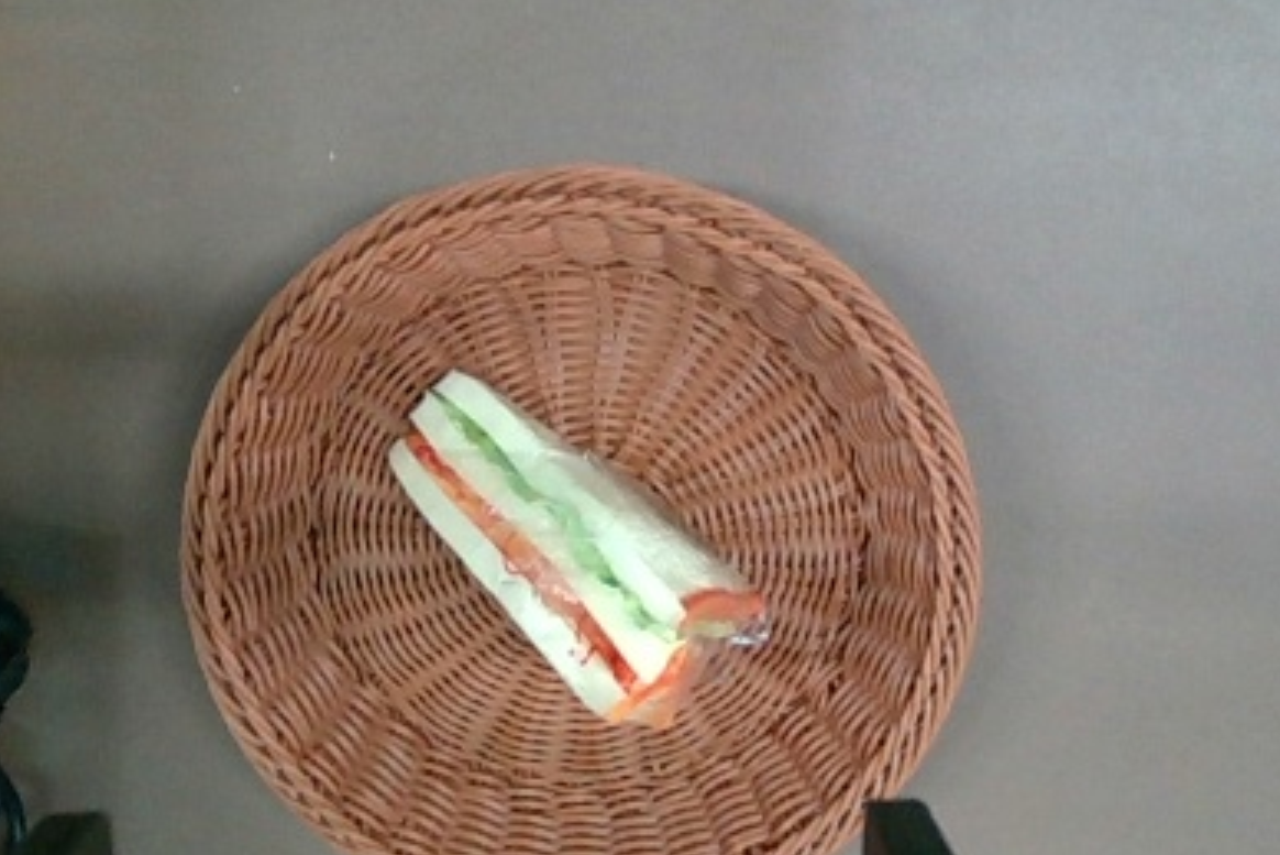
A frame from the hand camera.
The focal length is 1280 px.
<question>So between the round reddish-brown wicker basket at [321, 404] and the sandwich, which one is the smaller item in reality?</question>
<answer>The sandwich</answer>
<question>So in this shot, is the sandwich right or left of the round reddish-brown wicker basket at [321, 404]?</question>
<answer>Right</answer>
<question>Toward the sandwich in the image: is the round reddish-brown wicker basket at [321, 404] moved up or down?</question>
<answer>Down</answer>
